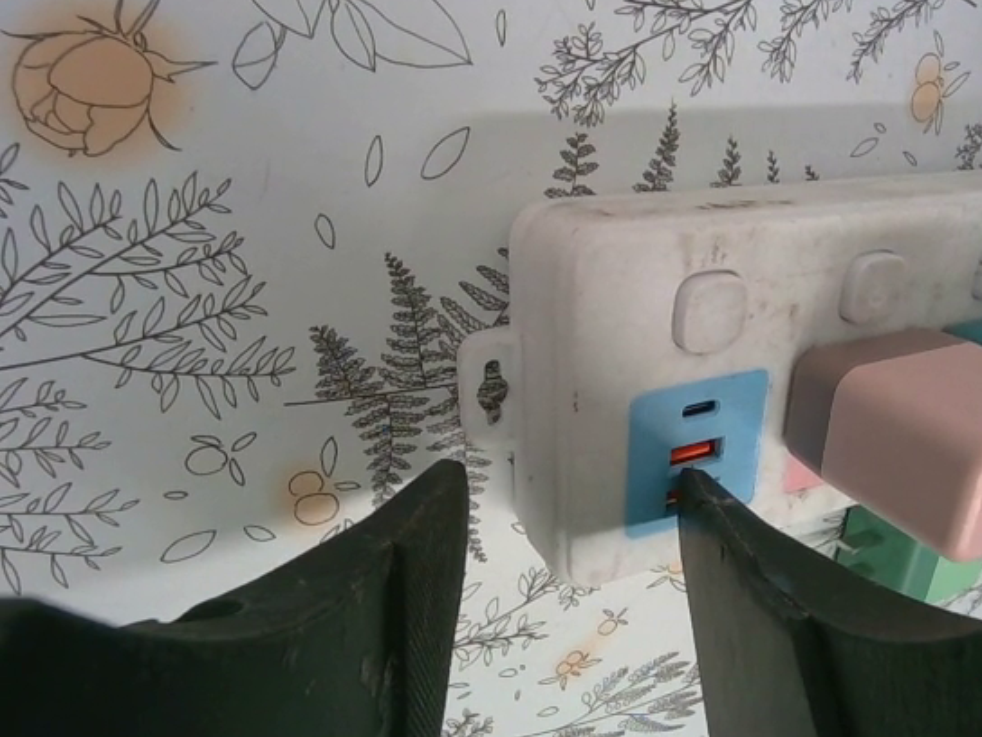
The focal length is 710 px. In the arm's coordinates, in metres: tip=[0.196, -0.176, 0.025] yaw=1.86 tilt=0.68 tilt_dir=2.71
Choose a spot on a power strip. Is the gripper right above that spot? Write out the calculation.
Power strip: at (668, 307)
Spot straight below the gripper: (569, 478)
Offset right in the picture ≈ 0.015 m
Offset up in the picture ≈ 0.038 m
Picture right, in the arm's axes = (cos(yaw), sin(yaw)) = (cos(1.86), sin(1.86)) = (-0.285, 0.958)
Picture up, in the arm's axes = (-sin(yaw), cos(yaw)) = (-0.958, -0.285)
Move = offset right × picture right + offset up × picture up = 0.015 × (-0.285, 0.958) + 0.038 × (-0.958, -0.285) = (-0.041, 0.004) m
Target = tip + move = (0.196, -0.176) + (-0.041, 0.004) = (0.155, -0.172) m
Distance to move = √((-0.041)² + 0.004²) = 0.041 m
Lined up (within 0.02 m)? 0.041 ≥ 0.02, so no
